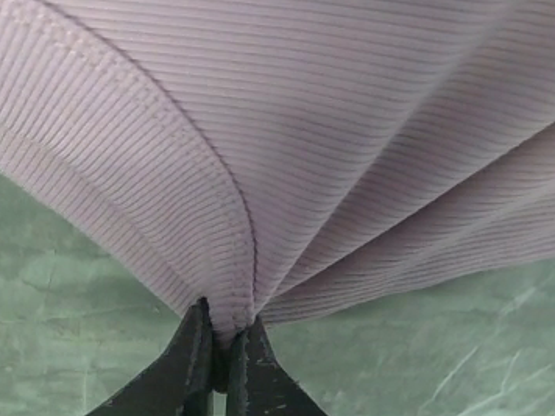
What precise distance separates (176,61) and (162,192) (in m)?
0.028

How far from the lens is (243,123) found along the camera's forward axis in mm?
123

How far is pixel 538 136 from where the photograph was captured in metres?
0.129

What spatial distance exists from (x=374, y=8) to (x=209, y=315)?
0.072 metres

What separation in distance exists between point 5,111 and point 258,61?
0.163 ft

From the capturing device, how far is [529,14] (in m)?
0.116

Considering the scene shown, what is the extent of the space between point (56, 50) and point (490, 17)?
0.262ft

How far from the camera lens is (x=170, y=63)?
117 millimetres

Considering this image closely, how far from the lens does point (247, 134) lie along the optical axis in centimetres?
12.4

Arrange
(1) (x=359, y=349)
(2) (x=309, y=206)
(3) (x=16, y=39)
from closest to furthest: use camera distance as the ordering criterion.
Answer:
(3) (x=16, y=39)
(2) (x=309, y=206)
(1) (x=359, y=349)

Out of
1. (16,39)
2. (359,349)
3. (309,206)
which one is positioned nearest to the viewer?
(16,39)

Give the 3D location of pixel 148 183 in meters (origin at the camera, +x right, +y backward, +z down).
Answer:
(-0.027, -0.127, -0.005)

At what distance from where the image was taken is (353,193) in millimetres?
134

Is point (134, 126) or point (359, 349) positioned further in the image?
point (359, 349)

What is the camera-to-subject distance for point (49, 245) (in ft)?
0.454

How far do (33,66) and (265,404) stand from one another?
0.247 feet

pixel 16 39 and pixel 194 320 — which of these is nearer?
pixel 16 39

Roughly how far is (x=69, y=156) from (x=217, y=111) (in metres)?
0.032

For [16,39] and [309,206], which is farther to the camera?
[309,206]

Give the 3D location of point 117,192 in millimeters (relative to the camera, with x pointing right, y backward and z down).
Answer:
(-34, -129, -3)

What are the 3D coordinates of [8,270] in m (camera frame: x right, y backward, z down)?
(-0.064, -0.142, 0.015)

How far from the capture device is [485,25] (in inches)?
4.57

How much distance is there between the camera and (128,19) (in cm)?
11.2
